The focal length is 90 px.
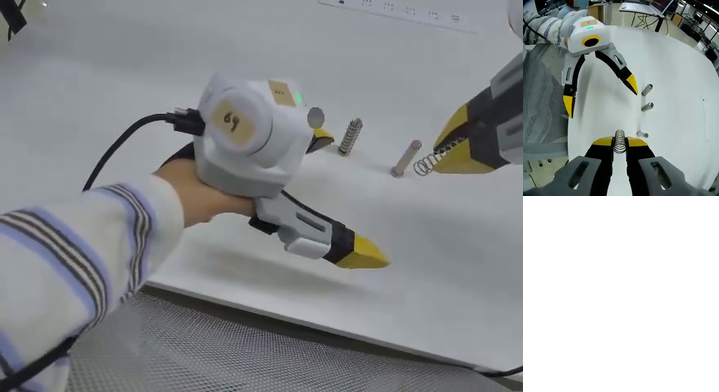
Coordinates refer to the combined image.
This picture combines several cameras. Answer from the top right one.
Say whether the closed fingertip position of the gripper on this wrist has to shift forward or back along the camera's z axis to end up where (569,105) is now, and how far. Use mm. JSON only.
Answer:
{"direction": "forward", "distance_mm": 22}

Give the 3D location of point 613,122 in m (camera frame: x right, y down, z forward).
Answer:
(-0.022, 0.068, 0.231)

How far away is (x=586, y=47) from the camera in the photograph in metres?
0.118

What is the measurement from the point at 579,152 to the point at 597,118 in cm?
12.2

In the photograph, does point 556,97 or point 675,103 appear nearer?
point 556,97

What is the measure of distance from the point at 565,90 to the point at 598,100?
11.7 cm

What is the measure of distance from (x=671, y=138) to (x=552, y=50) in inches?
19.99

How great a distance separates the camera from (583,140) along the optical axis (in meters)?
0.207

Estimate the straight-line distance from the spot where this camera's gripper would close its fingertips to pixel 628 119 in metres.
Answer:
0.116

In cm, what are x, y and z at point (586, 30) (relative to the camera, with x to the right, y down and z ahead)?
(-4.7, -9.4, 8.6)

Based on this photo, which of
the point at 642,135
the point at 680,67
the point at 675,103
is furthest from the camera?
the point at 680,67

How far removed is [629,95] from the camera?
26.2 centimetres

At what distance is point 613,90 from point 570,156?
25.2 cm

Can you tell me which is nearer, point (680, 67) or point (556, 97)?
point (556, 97)

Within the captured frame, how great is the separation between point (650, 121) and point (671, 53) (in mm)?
388

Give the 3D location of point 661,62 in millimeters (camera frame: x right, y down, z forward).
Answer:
(181, -157, 327)

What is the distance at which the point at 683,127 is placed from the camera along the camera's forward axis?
0.796ft

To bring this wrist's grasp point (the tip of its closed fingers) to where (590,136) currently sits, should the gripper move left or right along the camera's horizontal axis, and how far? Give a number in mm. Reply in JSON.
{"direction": "left", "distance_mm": 85}

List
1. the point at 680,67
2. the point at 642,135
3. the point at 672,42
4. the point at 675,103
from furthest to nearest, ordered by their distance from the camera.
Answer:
the point at 672,42 > the point at 680,67 > the point at 675,103 > the point at 642,135

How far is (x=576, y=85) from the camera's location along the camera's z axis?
0.158 m

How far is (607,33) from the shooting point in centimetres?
10.3

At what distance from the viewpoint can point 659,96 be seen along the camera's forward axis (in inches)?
10.66

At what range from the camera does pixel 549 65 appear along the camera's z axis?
0.199 metres

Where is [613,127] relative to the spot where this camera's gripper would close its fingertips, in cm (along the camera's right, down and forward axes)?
(-2.0, 1.7, 10.3)

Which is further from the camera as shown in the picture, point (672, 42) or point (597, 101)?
point (672, 42)

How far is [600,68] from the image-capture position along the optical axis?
0.287 metres

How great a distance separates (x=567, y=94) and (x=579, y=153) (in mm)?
175
